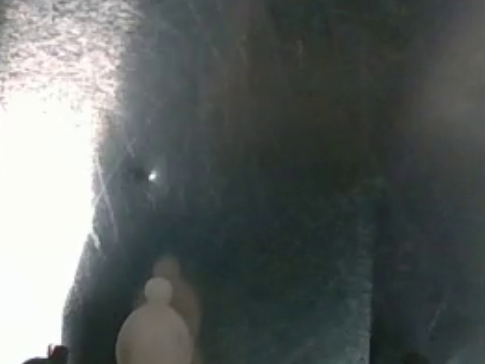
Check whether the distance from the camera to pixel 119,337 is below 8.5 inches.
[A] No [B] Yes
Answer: B
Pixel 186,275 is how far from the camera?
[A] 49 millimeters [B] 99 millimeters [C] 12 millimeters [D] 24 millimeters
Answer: B
